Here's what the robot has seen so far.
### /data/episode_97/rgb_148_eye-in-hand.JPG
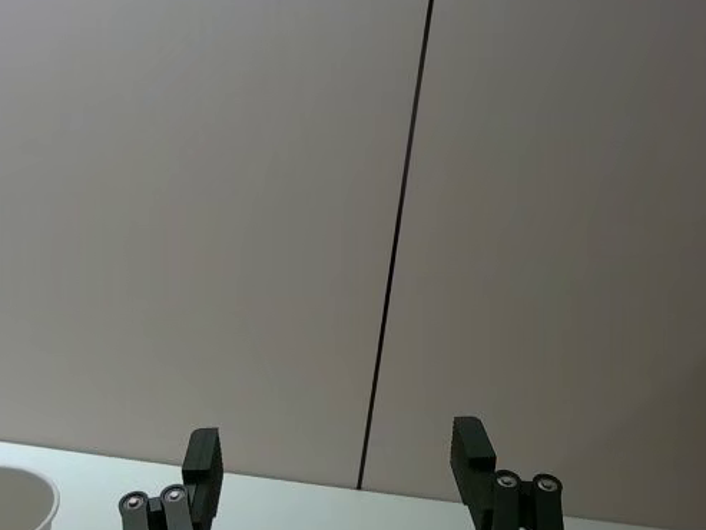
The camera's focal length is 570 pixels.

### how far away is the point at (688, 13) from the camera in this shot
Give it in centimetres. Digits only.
46.3

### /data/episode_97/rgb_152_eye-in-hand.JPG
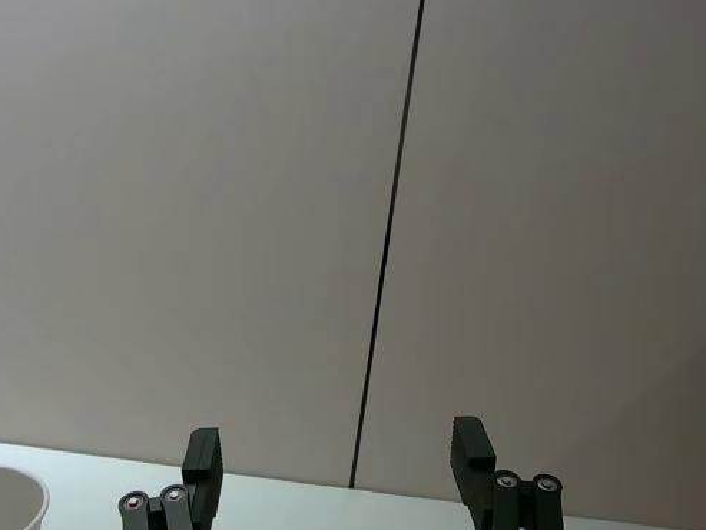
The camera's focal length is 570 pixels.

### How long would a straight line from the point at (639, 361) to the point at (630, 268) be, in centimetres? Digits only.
8.7

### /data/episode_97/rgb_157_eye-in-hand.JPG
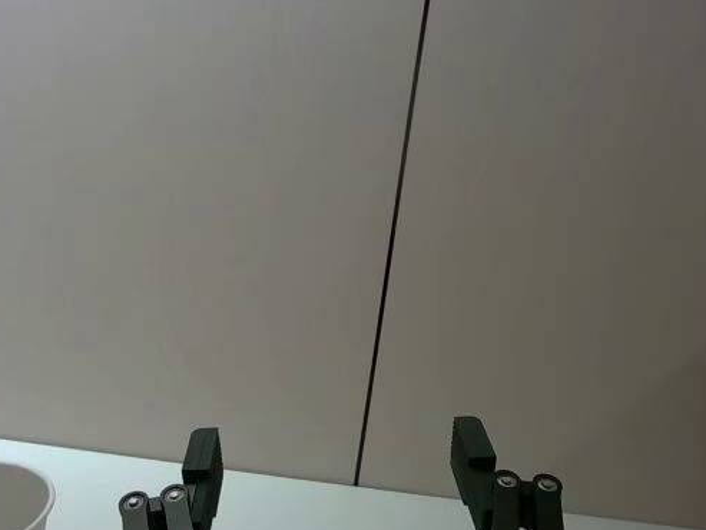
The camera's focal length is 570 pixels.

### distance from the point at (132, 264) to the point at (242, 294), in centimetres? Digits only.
10.4

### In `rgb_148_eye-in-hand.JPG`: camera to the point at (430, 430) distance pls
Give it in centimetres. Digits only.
53.3

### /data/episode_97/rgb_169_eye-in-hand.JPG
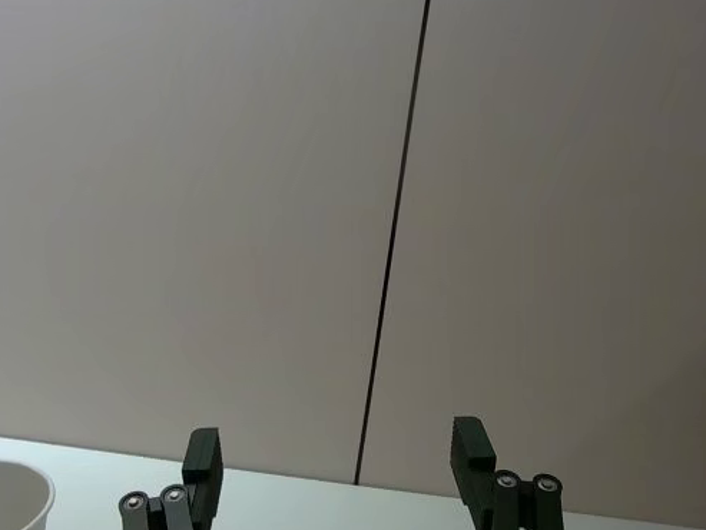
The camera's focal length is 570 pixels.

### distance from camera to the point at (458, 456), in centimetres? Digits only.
15.5

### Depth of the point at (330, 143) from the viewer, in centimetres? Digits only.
48.3

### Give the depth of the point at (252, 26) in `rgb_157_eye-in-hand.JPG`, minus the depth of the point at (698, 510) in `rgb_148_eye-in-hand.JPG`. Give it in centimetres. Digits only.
-8.3

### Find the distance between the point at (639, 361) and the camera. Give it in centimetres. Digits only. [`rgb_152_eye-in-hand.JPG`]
51.8

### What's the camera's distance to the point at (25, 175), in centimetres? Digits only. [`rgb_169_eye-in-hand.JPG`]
48.6

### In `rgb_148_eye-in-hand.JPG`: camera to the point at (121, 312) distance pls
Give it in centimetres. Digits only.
51.1

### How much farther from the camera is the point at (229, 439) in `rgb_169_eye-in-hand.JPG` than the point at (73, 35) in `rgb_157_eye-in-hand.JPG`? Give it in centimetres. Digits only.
7.4

